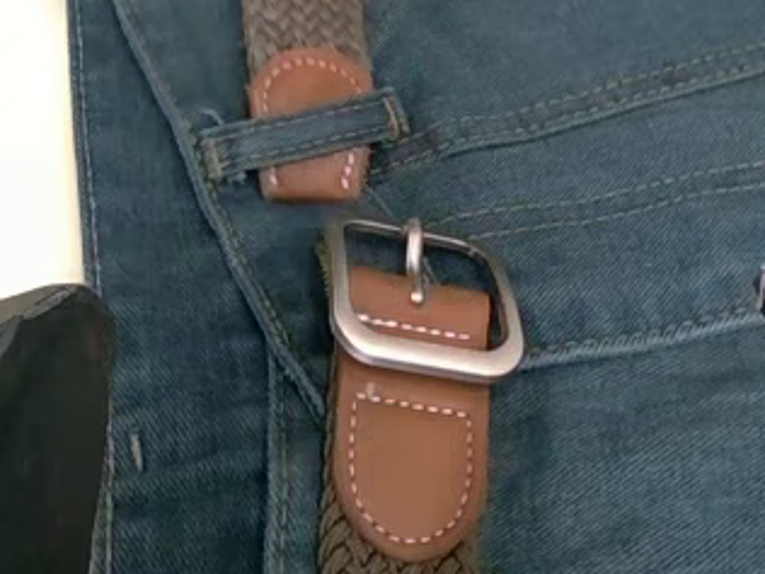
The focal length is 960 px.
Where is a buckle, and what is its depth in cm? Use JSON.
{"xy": [381, 349], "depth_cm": 17.7}
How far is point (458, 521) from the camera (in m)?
0.17
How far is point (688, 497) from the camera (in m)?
0.19
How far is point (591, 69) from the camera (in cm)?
25.0
